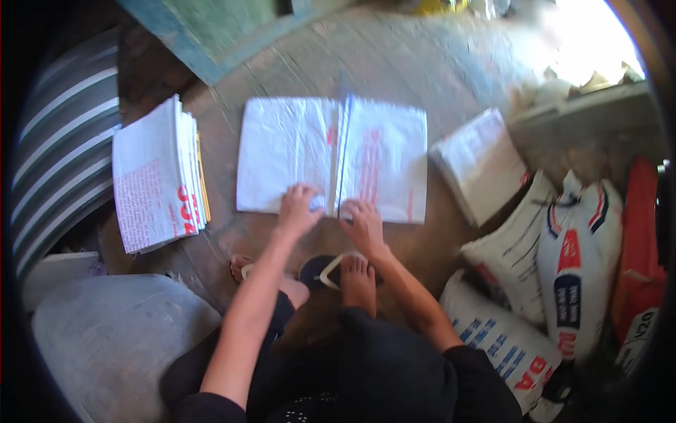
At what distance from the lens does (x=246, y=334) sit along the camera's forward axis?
25.6 cm

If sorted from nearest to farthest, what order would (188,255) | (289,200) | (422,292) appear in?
(422,292) → (289,200) → (188,255)

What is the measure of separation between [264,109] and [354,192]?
13.98 inches

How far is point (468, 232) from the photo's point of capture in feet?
1.94

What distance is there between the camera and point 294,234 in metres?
0.46

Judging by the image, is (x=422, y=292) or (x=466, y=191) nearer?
(x=422, y=292)

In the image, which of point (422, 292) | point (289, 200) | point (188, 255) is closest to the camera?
point (422, 292)

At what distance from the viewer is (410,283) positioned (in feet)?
1.39

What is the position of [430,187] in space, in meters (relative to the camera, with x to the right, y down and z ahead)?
(0.267, -0.084, 0.610)

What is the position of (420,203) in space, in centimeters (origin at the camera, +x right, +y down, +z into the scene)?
(22.6, -3.6, 59.2)

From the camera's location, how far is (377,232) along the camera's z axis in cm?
52.7

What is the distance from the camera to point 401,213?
590mm

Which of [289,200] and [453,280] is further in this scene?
[453,280]

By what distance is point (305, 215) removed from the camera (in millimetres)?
499

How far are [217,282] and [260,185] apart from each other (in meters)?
0.34

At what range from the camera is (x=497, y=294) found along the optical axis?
469 mm

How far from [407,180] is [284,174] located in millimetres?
344

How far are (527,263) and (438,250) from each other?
0.29 meters

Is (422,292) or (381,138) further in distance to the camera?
(381,138)

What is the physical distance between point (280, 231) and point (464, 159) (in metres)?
0.54

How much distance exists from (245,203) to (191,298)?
0.34 m

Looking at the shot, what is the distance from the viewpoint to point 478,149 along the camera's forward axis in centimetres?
55.3

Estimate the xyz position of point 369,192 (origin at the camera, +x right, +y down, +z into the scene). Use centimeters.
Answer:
(7.6, -6.3, 59.2)
